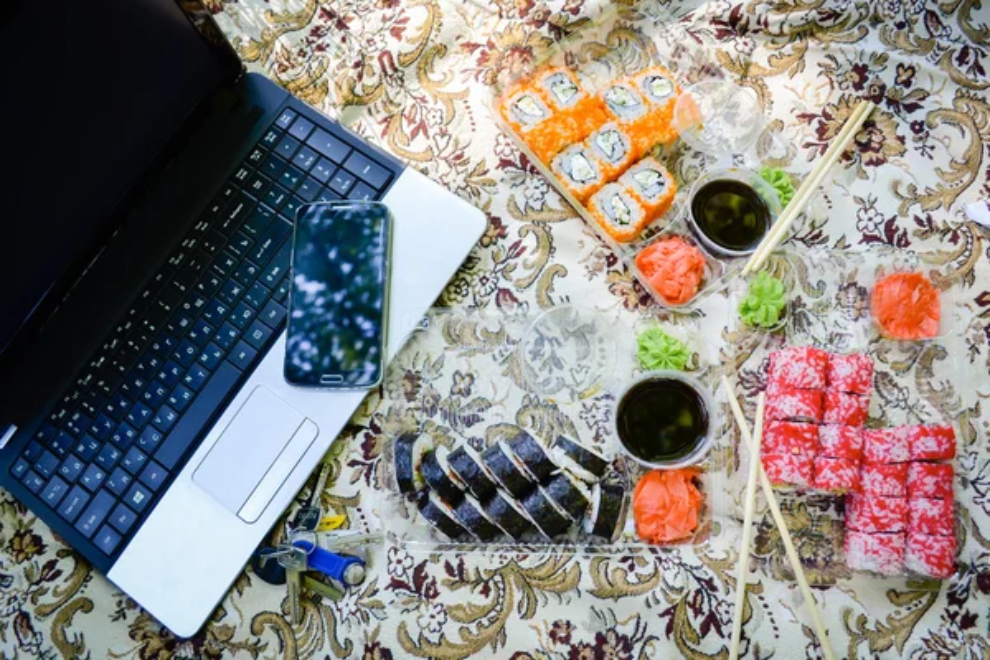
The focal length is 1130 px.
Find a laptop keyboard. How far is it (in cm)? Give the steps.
Position in the image: (190, 337)
Edge pixels: (65, 518), (329, 132)
Size in pixels = √((329 − 65)² + (518 − 132)²) = 468 px
True size ≈ 35.8 cm
Distance = focal length × true size / size in pixels = 1130 × 35.8 / 468 = 86.4 cm
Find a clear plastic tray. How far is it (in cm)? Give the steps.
Position in the image: (505, 401)
Edge pixels: (390, 398), (723, 428)
Size in pixels = √((723 − 390)² + (428 − 398)²) = 334 px
True size ≈ 26.6 cm
Distance = focal length × true size / size in pixels = 1130 × 26.6 / 334 = 90.0 cm
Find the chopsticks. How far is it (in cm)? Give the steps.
Position in the image: (809, 187)
Edge pixels: (746, 274), (870, 101)
Size in pixels = √((870 − 746)² + (274 − 101)²) = 213 px
True size ≈ 16.7 cm
Distance = focal length × true size / size in pixels = 1130 × 16.7 / 213 = 88.6 cm
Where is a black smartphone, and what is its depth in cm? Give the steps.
Position in the image: (339, 296)
Edge pixels: (330, 386), (347, 202)
Size in pixels = √((347 − 330)² + (386 − 202)²) = 185 px
True size ≈ 14.3 cm
Distance = focal length × true size / size in pixels = 1130 × 14.3 / 185 = 87.3 cm
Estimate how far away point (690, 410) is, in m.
0.88
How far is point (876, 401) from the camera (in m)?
0.88
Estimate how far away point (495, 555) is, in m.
0.88
